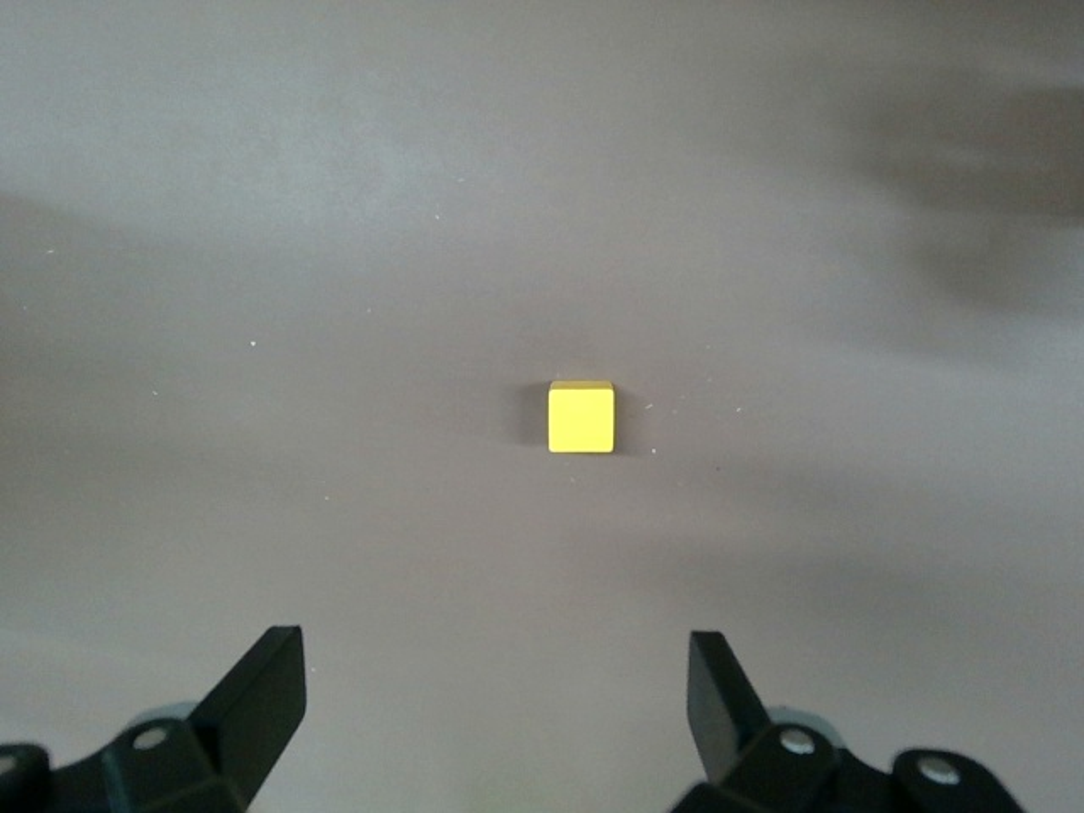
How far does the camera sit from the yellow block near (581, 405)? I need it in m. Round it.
Maybe 0.51 meters.

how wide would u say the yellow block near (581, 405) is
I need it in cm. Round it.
The yellow block near (581, 405): about 5 centimeters.

